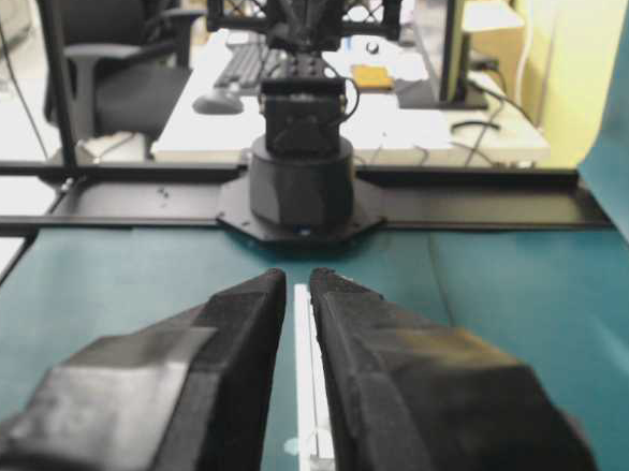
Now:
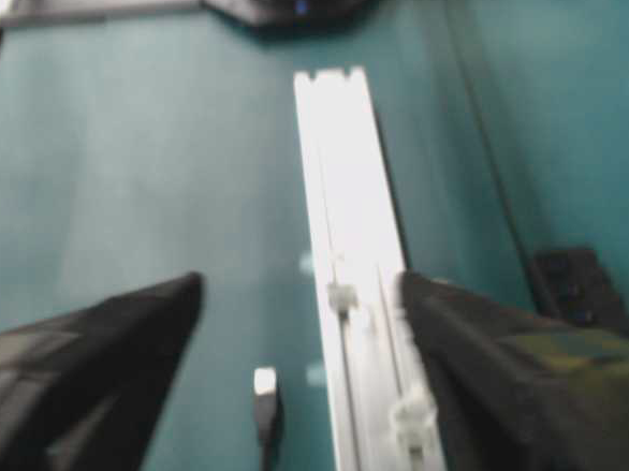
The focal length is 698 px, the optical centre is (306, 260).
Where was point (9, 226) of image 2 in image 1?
[11, 380]
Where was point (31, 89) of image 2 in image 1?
[55, 272]
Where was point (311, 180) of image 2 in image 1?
[303, 364]
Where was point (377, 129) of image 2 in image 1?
hidden
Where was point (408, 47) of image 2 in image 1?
[396, 271]
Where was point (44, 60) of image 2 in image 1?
[71, 252]
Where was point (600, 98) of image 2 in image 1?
[565, 323]
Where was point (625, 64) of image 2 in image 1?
[586, 300]
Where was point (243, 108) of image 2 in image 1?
hidden
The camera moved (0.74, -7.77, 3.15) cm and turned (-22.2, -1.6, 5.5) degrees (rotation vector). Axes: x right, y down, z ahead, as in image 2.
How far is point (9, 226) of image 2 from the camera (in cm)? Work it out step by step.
In image 1: (11, 380)
Lens distortion: small
Corrected for the turn = (11, 380) rotated by (22.2, 1.6, -5.5) degrees = (33, 134)
Parallax in y = 134 - 226 = -92 px
Pixels from centre = 134 - 260 = -126 px
Depth = (focal length * move down - pixels from centre * move ahead) / parallax = (698 * (-7.77) - (-126) * 3.15) / (-92) = (-5423.46 - (-396.9)) / (-92) = -5026.56 / (-92) = 54.6 cm
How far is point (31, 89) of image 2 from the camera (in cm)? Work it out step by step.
In image 1: (55, 272)
Lens distortion: small
Corrected for the turn = (55, 272) rotated by (22.2, 1.6, -5.5) degrees = (50, 16)
Parallax in y = 16 - 89 = -73 px
Pixels from centre = 16 - 260 = -244 px
Depth = (focal length * move down - pixels from centre * move ahead) / parallax = (698 * (-7.77) - (-244) * 3.15) / (-73) = (-5423.46 - (-768.6)) / (-73) = -4654.86 / (-73) = 63.8 cm
